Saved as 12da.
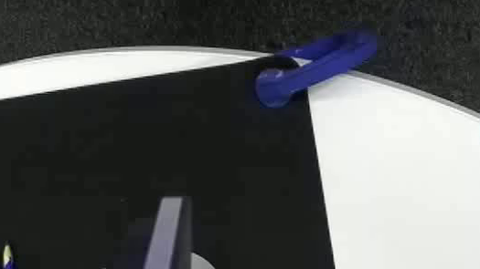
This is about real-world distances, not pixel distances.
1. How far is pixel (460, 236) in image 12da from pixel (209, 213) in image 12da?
19.4 cm or so.
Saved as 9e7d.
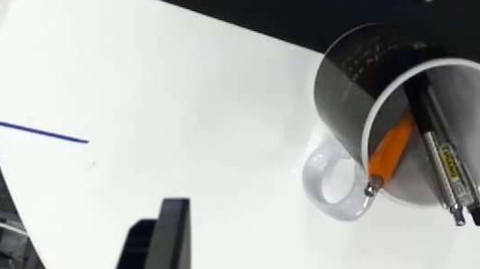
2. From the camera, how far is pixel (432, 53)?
The depth is 34.2 cm.
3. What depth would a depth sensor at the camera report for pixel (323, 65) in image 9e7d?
I'd estimate 41.4 cm.
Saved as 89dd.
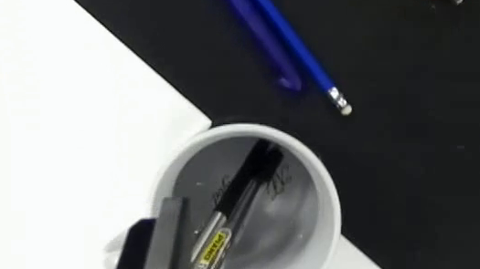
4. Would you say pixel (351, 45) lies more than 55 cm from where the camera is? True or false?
false
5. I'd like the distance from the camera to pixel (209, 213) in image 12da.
Somewhere near 49.8 cm.
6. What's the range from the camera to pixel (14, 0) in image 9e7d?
The depth is 37.4 cm.
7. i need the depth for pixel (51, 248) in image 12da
Close to 52.7 cm.
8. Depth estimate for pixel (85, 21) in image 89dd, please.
Roughly 37.3 cm.
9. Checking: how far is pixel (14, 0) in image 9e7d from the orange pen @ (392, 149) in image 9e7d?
roughly 23.9 cm
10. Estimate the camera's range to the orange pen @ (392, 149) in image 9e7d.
Around 35.4 cm.
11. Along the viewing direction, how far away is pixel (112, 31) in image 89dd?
I'd say 37.2 cm.
